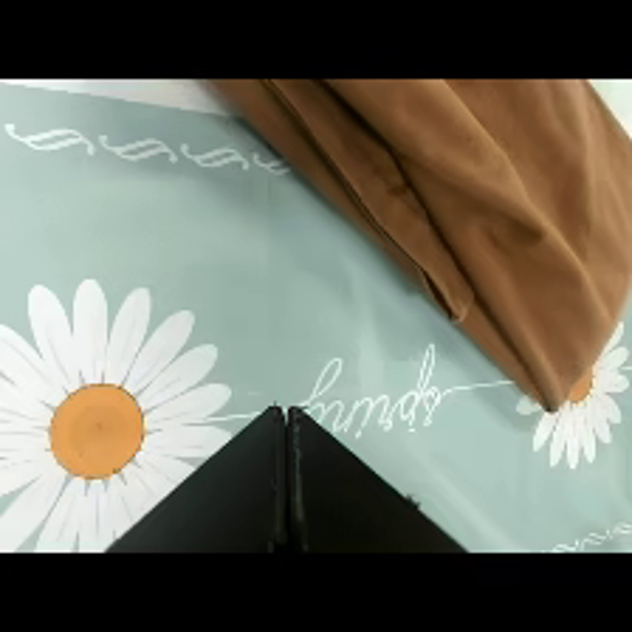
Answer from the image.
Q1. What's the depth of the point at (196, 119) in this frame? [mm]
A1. 289

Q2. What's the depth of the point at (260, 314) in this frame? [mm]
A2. 309

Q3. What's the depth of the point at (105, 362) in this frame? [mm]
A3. 269

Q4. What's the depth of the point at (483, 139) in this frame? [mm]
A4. 319

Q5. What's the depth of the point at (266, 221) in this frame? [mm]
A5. 310

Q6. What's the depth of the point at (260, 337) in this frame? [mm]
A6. 309

